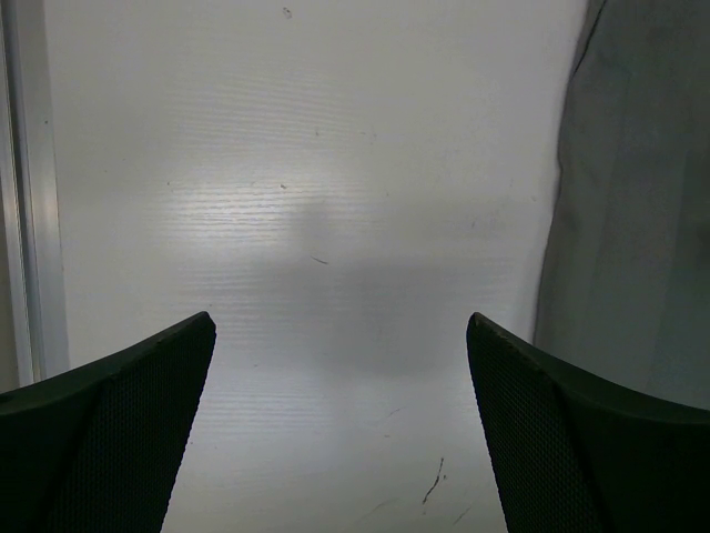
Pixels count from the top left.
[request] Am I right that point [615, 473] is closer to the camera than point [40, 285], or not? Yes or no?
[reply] yes
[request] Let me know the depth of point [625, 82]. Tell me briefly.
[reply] Estimated at 12 in.
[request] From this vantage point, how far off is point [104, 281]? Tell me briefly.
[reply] 12 in or so.
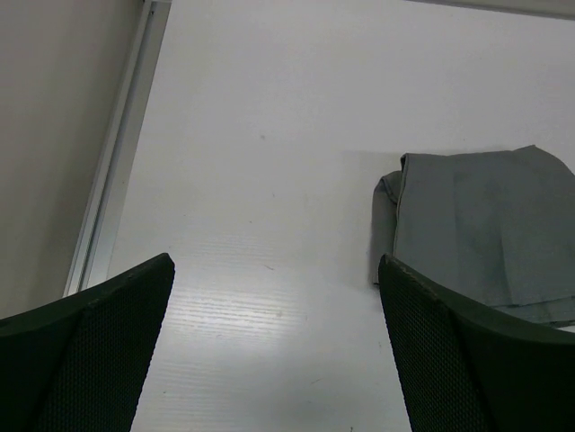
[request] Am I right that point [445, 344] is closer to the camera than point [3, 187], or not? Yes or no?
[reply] yes
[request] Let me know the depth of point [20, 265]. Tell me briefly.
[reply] Estimated at 13 in.
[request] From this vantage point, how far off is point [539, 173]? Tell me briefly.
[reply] 16 in or so.
